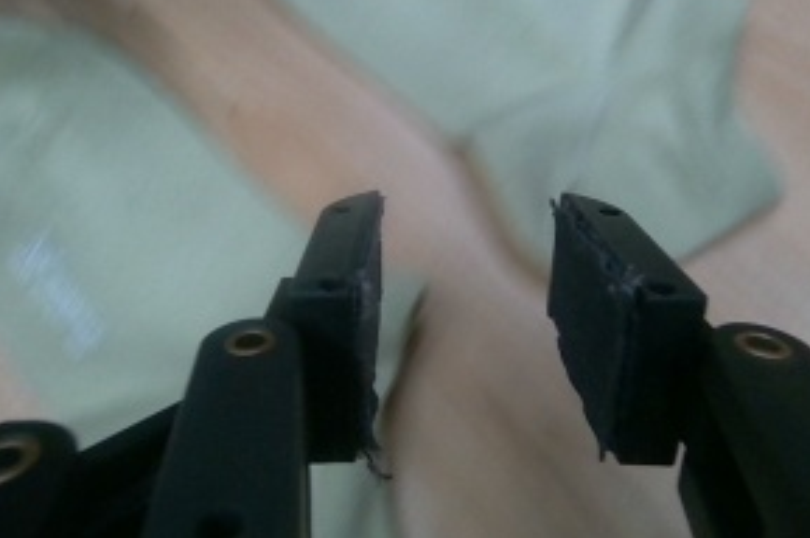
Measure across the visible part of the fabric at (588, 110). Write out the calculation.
True size ≈ 15.5 cm
Endpoints: (287, 4), (774, 176)
Apparent size = √((774 - 287)² + (176 - 4)²) = 516 px
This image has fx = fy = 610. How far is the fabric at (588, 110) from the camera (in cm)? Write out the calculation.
Distance from the camera = focal length × true size / apparent size = 610 × 15.5 / 516 = 18.3 cm
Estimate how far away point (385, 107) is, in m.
0.182
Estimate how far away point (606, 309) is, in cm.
7.8
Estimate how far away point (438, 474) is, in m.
0.142
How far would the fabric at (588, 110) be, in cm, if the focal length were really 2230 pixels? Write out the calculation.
Distance from the camera = focal length × true size / apparent size = 2230 × 15.5 / 516 = 67.0 cm
